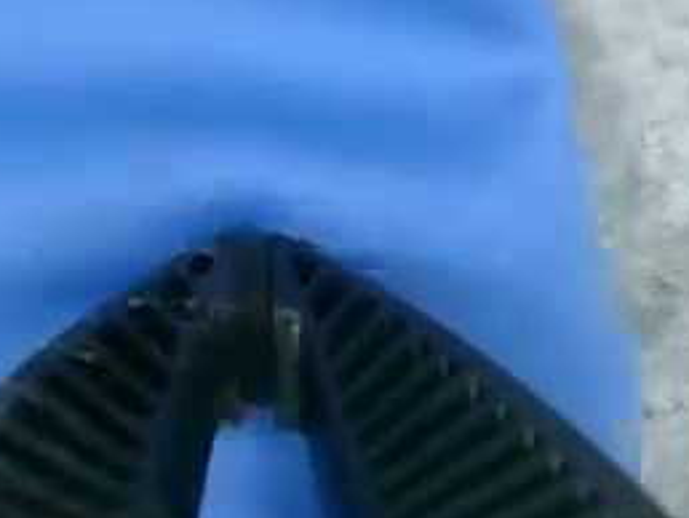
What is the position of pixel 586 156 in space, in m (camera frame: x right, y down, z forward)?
(0.028, -0.012, 0.140)

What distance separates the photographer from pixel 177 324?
117 millimetres

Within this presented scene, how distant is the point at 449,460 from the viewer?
0.102m

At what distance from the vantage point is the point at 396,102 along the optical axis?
0.435 ft

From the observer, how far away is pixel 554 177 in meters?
0.139

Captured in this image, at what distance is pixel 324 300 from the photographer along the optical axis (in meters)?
0.126

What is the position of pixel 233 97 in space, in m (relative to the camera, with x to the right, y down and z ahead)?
(-0.012, -0.018, 0.132)

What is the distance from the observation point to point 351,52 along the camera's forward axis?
0.428 feet

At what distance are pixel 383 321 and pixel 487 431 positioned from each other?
18 millimetres

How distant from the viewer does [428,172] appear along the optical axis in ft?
0.447

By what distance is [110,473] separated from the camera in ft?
0.328

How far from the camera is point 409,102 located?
13.3 centimetres

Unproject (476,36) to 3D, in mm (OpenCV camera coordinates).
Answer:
(14, -24, 131)
